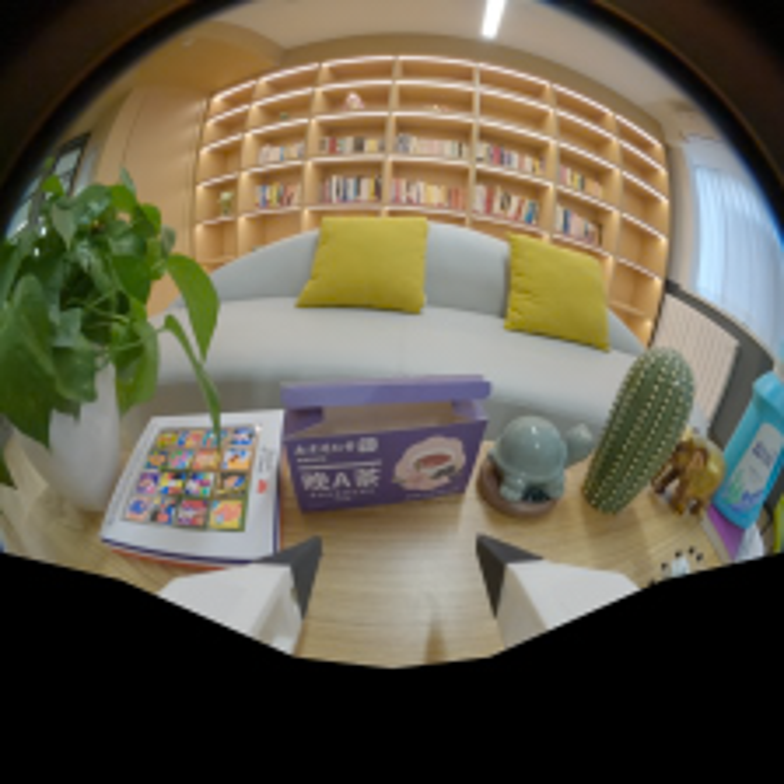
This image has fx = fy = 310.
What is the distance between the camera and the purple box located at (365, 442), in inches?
8.8

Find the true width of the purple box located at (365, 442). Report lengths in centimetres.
15.6

